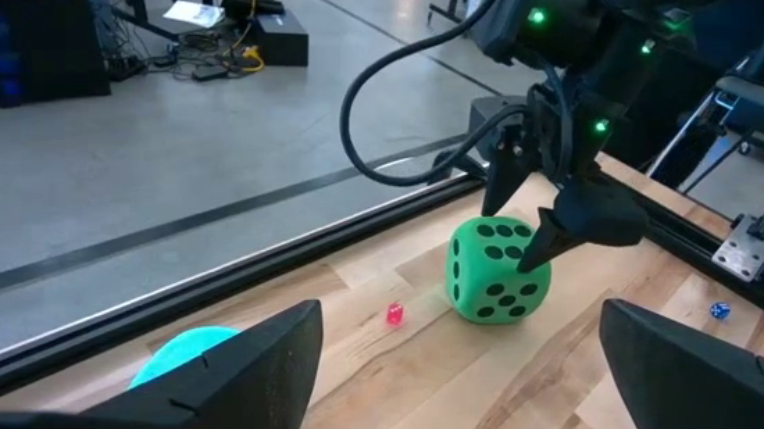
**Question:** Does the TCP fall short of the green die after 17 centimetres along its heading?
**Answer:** Yes

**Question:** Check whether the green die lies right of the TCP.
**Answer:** Yes

